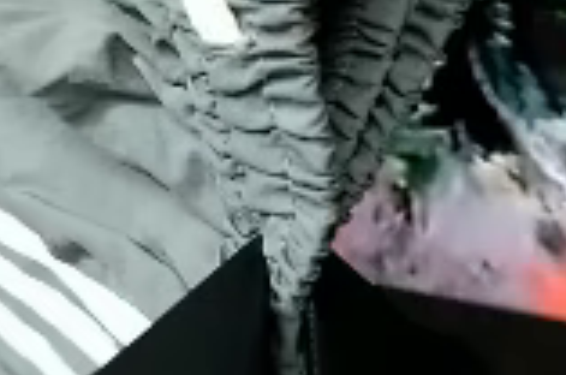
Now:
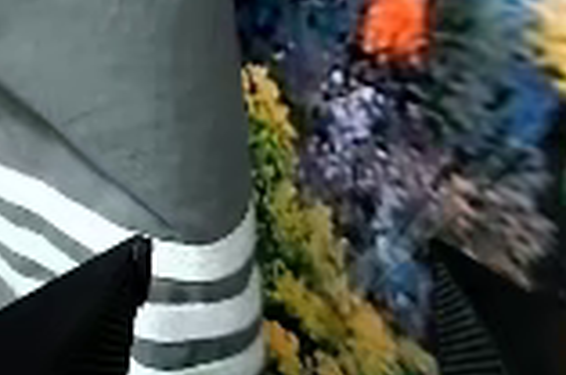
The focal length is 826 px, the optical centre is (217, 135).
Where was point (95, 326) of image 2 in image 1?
on the gripper
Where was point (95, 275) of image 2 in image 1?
on the gripper
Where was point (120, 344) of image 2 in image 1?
on the gripper
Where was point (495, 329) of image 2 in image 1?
on the gripper
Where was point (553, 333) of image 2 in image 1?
on the gripper
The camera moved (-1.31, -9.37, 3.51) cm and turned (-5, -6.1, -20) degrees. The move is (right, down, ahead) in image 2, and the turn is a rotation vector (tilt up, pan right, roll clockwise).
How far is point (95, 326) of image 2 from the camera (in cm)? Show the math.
In image 1: it moves with the camera, so can't triangulate
Estimated depth ≈ 13.3 cm
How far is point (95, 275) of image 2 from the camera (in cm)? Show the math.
In image 1: it moves with the camera, so can't triangulate
Estimated depth ≈ 14.2 cm
